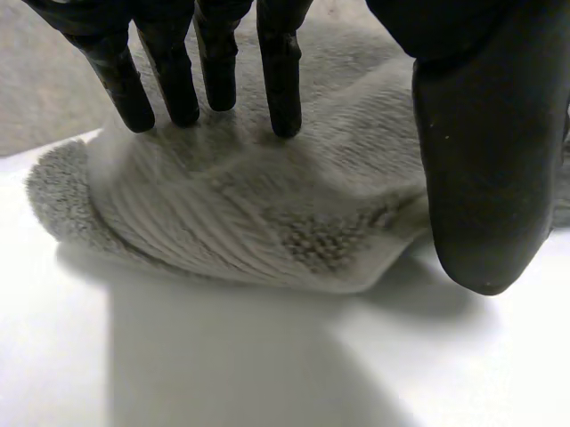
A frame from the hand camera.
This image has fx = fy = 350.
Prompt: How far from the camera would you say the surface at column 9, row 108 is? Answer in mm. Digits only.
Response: 494

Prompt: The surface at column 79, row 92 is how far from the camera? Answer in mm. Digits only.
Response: 523

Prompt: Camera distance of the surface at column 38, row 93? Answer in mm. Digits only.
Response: 503

